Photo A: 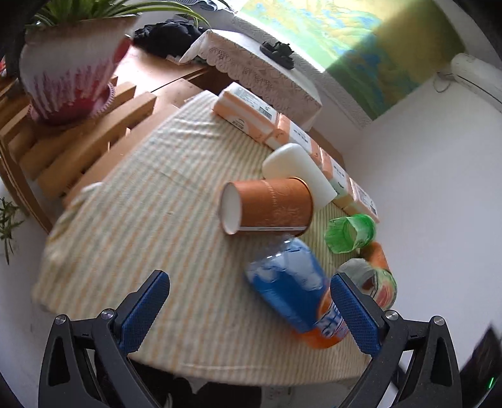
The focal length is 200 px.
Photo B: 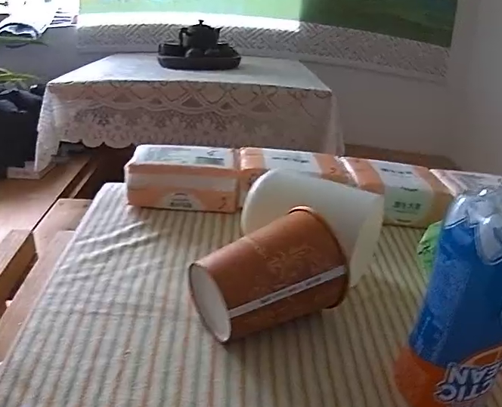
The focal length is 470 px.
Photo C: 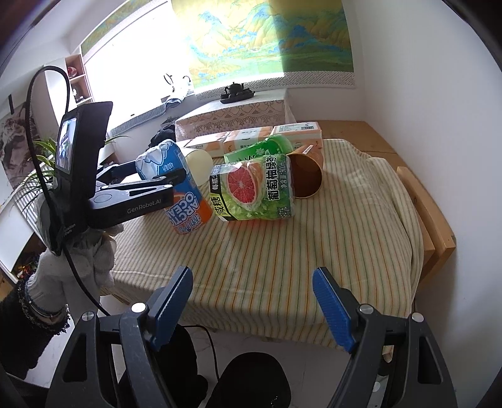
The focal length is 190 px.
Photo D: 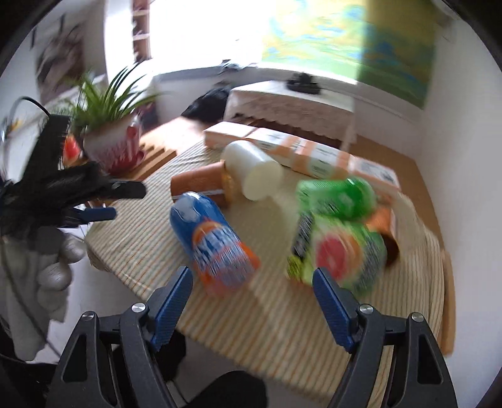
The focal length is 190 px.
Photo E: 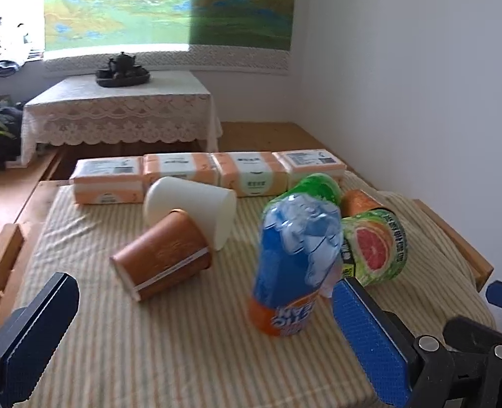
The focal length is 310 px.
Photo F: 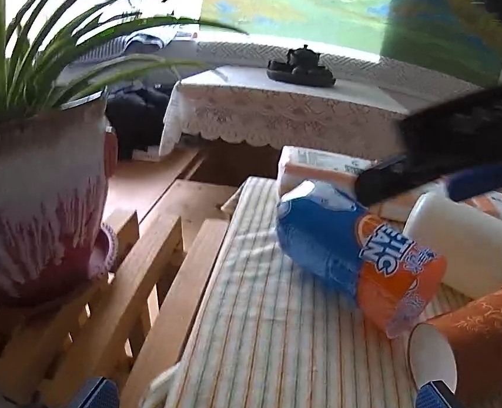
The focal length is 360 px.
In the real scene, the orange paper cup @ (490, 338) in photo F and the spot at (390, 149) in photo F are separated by 93.4 centimeters, point to point.
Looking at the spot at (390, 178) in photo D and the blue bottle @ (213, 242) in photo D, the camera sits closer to the blue bottle @ (213, 242) in photo D.
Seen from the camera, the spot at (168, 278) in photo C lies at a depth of 22.6 centimeters.
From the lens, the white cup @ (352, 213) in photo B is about 33.3 centimeters away.
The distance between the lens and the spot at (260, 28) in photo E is 162.6 centimeters.
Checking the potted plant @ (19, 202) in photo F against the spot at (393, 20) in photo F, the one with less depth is the potted plant @ (19, 202) in photo F.
